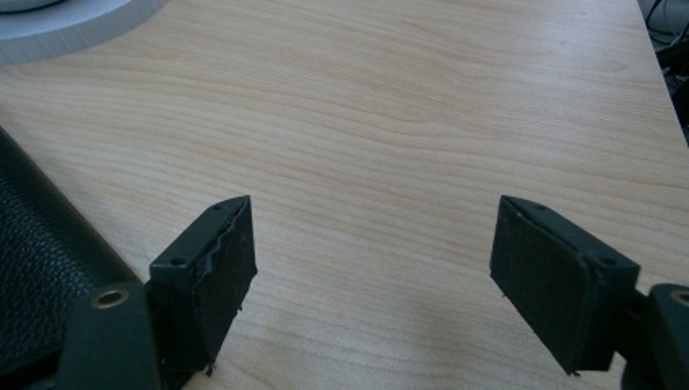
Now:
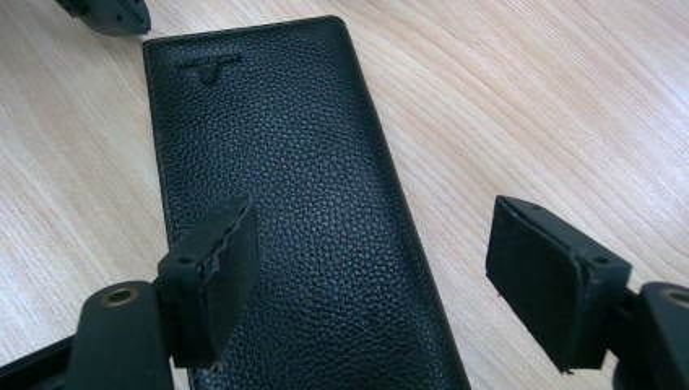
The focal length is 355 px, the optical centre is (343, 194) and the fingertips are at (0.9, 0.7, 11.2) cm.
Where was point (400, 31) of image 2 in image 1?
[97, 74]
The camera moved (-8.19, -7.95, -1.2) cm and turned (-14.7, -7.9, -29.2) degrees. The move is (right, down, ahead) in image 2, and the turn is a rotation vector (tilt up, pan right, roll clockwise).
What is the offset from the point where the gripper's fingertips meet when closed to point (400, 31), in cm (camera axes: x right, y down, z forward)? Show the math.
Match in image 1: (97, 74)
Lens distortion: small
Without the rotation = (97, 74) rotated by (14.7, 7.9, 29.2) degrees = (246, -132)
Disparity in y = -132 - 31 = -163 px
Pixels from centre = -132 - 194 = -326 px
Depth = (focal length × move down - pixels from centre × move ahead) / disparity = (355 × (-7.95) - (-326) × (-1.2)) / (-163) = (-2822.25 - 391.2) / (-163) = -3213.45 / (-163) = 19.7 cm
Right of the camera = (x - centre x) × depth / focal length = (400 - 343) × 19.7 / 355 = 3.2 cm
Down from the camera = (y - centre y) × depth / focal length = (31 - 194) × 19.7 / 355 = -9.0 cm
Offset = (right, down, depth) - fingertips = (3.2, -9.0, 19.7) - (0.9, 0.7, 11.2) = (2.3, -9.7, 8.5) cm
Is that point where the fingertips would close? no
